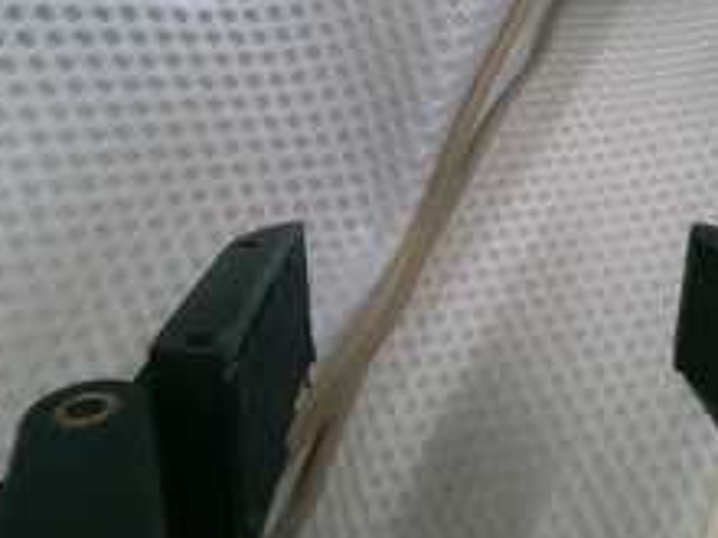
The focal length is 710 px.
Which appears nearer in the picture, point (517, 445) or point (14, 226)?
point (14, 226)

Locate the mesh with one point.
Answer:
(70, 50)

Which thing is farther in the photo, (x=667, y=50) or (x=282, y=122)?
(x=667, y=50)

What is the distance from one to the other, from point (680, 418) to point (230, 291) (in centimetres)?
9.7

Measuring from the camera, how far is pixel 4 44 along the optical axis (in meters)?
0.10

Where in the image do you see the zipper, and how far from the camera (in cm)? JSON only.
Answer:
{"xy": [461, 167], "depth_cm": 15.0}

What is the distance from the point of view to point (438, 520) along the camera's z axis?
0.412 ft

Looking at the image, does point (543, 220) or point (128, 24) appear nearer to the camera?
point (128, 24)

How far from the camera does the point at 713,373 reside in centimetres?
8.6

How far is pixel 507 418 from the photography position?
0.13 meters

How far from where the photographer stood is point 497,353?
138 millimetres

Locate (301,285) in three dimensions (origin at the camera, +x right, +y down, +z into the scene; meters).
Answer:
(-0.007, 0.002, 0.092)

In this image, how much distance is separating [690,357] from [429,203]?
0.06m

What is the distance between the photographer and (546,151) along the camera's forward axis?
156 millimetres

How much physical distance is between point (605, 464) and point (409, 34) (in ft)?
0.29

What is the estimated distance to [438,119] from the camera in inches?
5.14

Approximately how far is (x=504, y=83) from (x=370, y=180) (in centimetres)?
5.5

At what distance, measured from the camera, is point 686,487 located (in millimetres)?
128

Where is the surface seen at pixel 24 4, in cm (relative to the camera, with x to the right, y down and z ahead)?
(-4.8, -3.8, 10.5)
